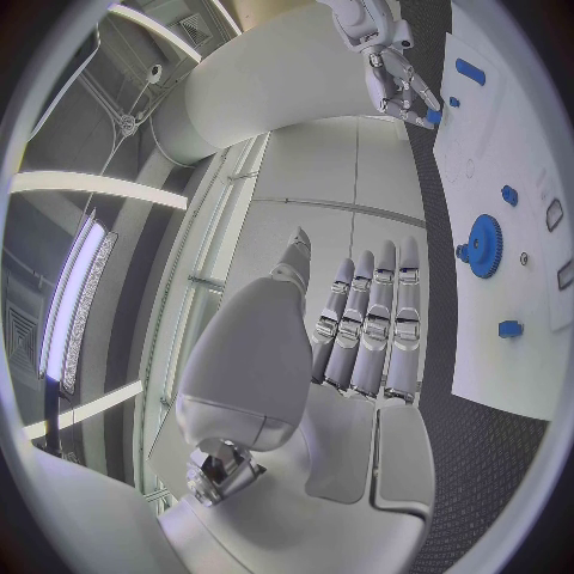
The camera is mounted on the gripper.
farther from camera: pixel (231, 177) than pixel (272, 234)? Yes.
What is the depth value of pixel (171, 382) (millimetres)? 1635
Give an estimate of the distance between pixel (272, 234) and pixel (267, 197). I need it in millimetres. 314
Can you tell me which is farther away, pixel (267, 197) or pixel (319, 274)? pixel (267, 197)
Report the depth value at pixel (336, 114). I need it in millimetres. 1020
